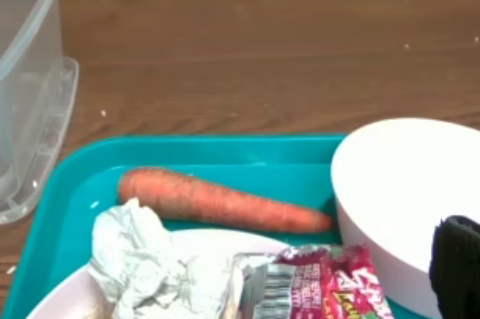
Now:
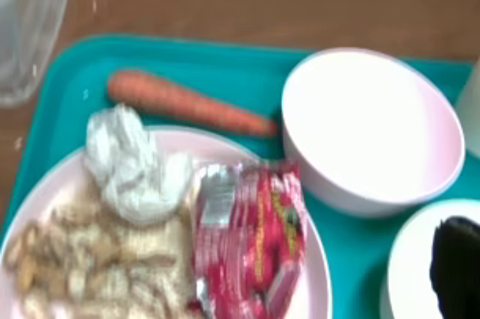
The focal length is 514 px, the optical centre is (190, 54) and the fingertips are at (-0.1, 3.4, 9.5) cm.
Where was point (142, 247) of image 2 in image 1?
out of view
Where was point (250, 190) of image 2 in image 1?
[311, 292]
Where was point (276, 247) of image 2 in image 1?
out of view
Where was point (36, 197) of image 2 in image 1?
out of view
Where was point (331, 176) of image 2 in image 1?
[414, 266]
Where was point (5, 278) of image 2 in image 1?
out of view
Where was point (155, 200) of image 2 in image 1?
out of view
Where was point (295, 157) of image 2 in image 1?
[362, 243]
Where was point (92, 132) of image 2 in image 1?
[98, 237]
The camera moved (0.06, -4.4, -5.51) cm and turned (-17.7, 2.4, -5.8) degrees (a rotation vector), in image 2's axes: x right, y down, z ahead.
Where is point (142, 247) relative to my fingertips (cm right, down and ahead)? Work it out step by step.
Match in image 1: out of view, so can't triangulate
Estimated depth ≈ 29.7 cm
Right of the camera = (x - centre x) × depth / focal length = (142 - 190) × 29.7 / 514 = -2.8 cm
Down from the camera = (y - centre y) × depth / focal length = (247 - 54) × 29.7 / 514 = 11.2 cm
From the fingertips = (right, down, depth) - fingertips = (-2.8, 11.2, 29.7) - (-0.1, 3.4, 9.5) = (-2.7, 7.8, 20.2) cm
If I closed now, would that point be between the fingertips? no
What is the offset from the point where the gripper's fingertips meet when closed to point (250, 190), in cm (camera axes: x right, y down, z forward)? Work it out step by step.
Match in image 1: (311, 292)
Lens distortion: small
With the camera's turn undone = (311, 292) rotated by (17.7, -2.4, 5.8) degrees = (264, 126)
Disparity in y = 126 - 190 = -64 px
Pixels from centre = 126 - 54 = 72 px
Depth = (focal length × move down - pixels from centre × move ahead) / disparity = (514 × (-4.4) - 72 × (-5.51)) / (-64) = (-2261.6 - (-396.72)) / (-64) = -1864.88 / (-64) = 29.1 cm
Right of the camera = (x - centre x) × depth / focal length = (250 - 190) × 29.1 / 514 = 3.4 cm
Down from the camera = (y - centre y) × depth / focal length = (190 - 54) × 29.1 / 514 = 7.7 cm
From the fingertips = (right, down, depth) - fingertips = (3.4, 7.7, 29.1) - (-0.1, 3.4, 9.5) = (3.5, 4.3, 19.6) cm
If I closed now, would that point be between the fingertips? no
